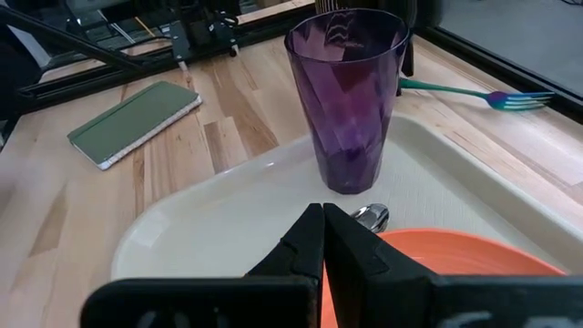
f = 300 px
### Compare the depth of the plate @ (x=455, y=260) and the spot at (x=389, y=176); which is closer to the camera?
I'd say the plate @ (x=455, y=260).

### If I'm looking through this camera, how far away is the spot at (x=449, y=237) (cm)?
About 24.1 centimeters from the camera.

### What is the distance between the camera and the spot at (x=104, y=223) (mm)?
I'd say 333 millimeters.

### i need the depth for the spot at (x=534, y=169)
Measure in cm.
Maybe 30.0 centimeters.

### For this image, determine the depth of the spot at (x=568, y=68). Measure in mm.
It's about 1873 millimeters away.

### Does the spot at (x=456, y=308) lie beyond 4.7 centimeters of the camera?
no

